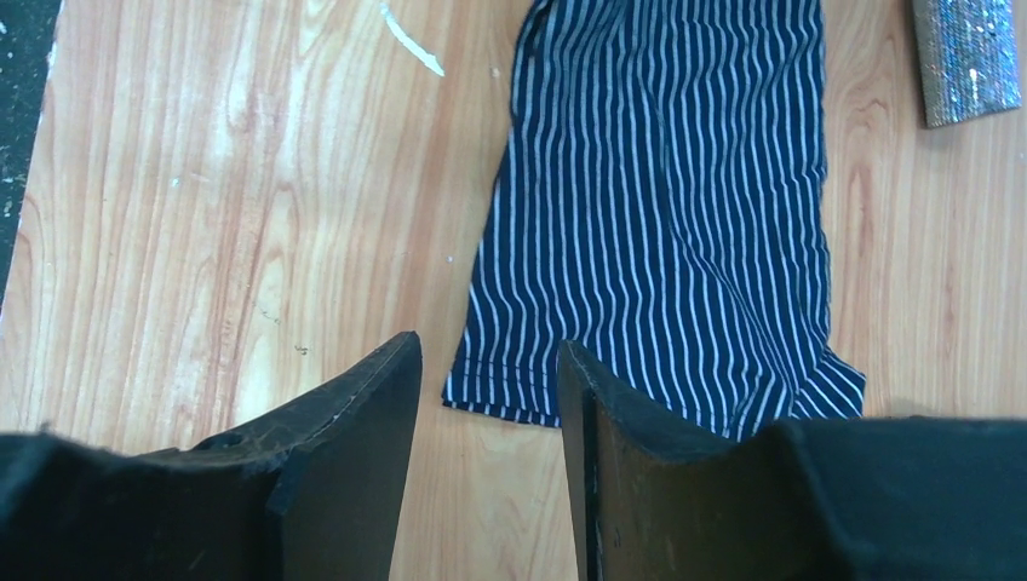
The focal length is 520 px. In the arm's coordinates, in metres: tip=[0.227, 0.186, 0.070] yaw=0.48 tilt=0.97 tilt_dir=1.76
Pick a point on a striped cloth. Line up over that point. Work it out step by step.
Striped cloth: pixel (654, 247)
Where the gripper would land: (437, 339)
Error right in the picture ≈ 0.097 m
Error up in the picture ≈ 0.040 m
Picture right, in the arm's axes = (cos(yaw), sin(yaw)) = (cos(0.48), sin(0.48)) = (0.887, 0.462)
Picture up, in the arm's axes = (-sin(yaw), cos(yaw)) = (-0.462, 0.887)
Move = error right × picture right + error up × picture up = 0.097 × (0.887, 0.462) + 0.040 × (-0.462, 0.887) = (0.068, 0.080) m
Goal = tip + move = (0.227, 0.186) + (0.068, 0.080) = (0.295, 0.266) m
Distance to move = √(0.068² + 0.080²) = 0.105 m
Lined up before the move (within 0.02 m)? 0.105 ≥ 0.02, so no
